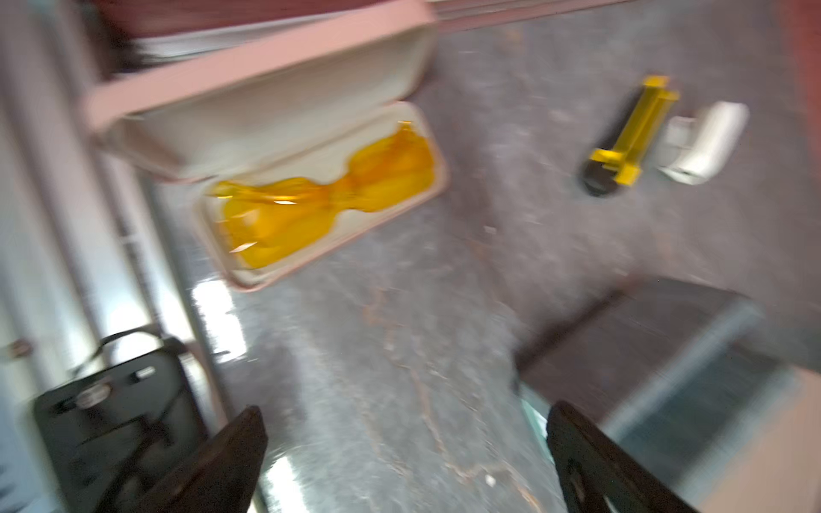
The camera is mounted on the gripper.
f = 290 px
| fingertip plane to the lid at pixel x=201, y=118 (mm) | 82 |
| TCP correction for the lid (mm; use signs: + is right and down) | -94, -81 |
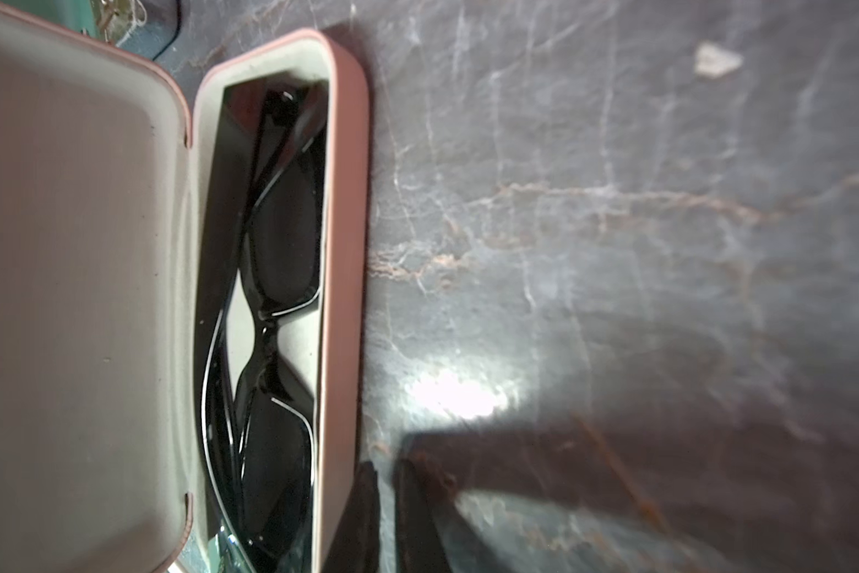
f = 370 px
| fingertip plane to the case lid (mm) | 34 |
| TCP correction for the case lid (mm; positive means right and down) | -96, -62 |
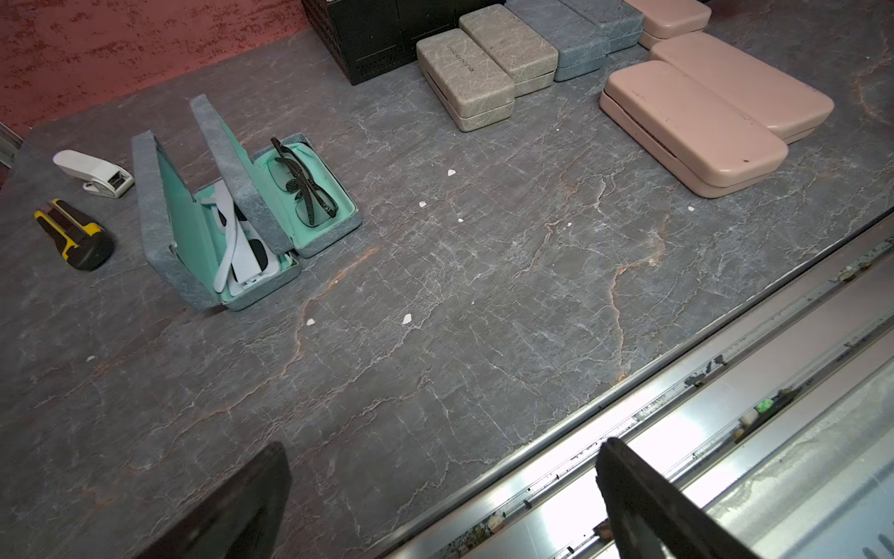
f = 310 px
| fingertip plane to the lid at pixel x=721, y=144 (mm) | 216 |
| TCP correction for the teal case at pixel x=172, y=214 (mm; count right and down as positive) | -203, -21 |
